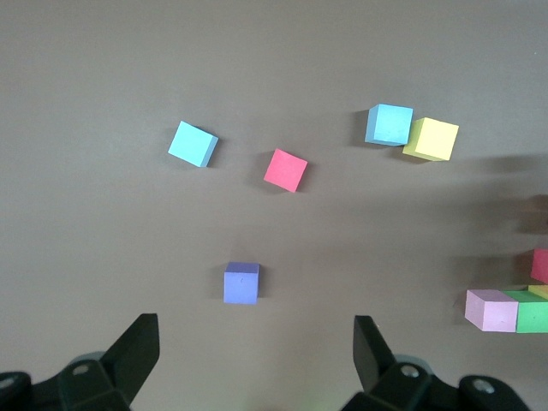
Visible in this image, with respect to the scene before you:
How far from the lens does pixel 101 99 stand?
0.616 m

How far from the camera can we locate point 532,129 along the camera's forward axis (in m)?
0.628

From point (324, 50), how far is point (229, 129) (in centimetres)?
22.7

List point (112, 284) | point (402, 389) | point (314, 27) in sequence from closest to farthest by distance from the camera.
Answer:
point (402, 389)
point (314, 27)
point (112, 284)

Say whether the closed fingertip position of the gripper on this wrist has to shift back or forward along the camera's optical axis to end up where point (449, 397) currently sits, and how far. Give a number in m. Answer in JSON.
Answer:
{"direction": "back", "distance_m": 0.065}

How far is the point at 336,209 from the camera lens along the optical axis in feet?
2.118

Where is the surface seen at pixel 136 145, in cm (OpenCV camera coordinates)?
(-26.6, -12.2, 62.8)

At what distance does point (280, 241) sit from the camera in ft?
2.143

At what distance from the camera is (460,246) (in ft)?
2.153

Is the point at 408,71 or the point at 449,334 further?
the point at 449,334

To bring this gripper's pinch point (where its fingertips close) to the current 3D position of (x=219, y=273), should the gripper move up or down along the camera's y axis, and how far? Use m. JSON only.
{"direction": "down", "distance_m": 0.066}

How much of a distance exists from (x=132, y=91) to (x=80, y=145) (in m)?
0.145

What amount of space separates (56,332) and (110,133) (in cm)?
42.4

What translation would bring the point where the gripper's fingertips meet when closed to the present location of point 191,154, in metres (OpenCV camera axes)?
(-0.137, -0.156, 0.407)

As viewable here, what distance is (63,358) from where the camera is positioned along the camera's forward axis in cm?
68.2

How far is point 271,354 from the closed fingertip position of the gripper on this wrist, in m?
0.571

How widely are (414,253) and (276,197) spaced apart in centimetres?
29.6

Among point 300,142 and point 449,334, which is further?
point 449,334

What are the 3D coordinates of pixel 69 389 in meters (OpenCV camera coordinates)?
(-0.061, 0.053, 0.097)

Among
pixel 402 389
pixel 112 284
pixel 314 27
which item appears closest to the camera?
pixel 402 389

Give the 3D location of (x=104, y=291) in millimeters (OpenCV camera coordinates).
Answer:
(-348, 166, 665)

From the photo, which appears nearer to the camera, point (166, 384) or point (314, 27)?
point (314, 27)

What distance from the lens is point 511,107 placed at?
2.041 ft

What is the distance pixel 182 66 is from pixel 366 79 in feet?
1.116

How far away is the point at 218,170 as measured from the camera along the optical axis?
0.635 metres

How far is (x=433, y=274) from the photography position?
2.176 ft

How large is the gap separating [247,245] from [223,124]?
0.236m
